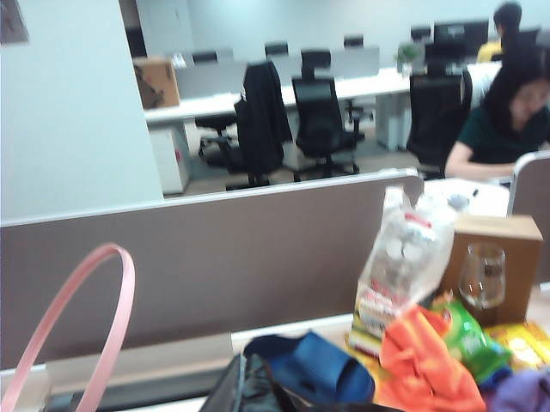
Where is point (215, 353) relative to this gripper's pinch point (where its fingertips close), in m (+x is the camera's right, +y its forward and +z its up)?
(-0.128, 0.735, -0.278)

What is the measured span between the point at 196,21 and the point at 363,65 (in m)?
2.56

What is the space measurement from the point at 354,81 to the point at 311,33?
5.026 feet

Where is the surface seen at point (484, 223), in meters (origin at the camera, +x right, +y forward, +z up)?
(0.395, 0.760, -0.036)

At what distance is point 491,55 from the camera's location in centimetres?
333.8

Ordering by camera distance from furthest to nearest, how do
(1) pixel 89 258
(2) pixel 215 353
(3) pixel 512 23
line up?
(3) pixel 512 23 → (2) pixel 215 353 → (1) pixel 89 258

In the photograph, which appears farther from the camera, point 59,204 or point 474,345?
point 59,204

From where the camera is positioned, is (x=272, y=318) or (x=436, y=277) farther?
(x=272, y=318)

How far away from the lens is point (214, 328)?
85.4cm

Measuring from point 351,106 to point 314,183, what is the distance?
133.75 inches

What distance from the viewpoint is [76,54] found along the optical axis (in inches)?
76.87

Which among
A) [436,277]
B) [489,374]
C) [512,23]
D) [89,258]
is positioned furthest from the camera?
[512,23]

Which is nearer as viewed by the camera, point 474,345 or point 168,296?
point 474,345

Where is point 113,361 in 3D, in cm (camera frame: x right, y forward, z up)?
(-12.7, 29.8, -11.9)

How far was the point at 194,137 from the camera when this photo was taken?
466.2cm

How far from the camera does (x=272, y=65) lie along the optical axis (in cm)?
292.8

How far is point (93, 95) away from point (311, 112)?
1.79 metres

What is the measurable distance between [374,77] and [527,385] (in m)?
4.11

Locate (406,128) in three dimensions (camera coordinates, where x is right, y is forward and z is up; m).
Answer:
(1.319, 4.070, 0.796)

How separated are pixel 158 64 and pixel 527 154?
309.2 centimetres

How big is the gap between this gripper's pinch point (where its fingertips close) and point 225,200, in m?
0.64

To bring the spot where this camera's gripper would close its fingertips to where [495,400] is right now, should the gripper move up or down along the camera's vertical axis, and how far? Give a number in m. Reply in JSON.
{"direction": "down", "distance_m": 0.272}

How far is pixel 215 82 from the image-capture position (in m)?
4.14

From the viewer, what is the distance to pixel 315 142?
3356 millimetres

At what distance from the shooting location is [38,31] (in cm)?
180.6

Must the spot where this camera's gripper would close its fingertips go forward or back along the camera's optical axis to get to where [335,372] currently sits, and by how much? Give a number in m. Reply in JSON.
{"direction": "forward", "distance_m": 0.587}

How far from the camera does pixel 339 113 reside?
327.0 cm
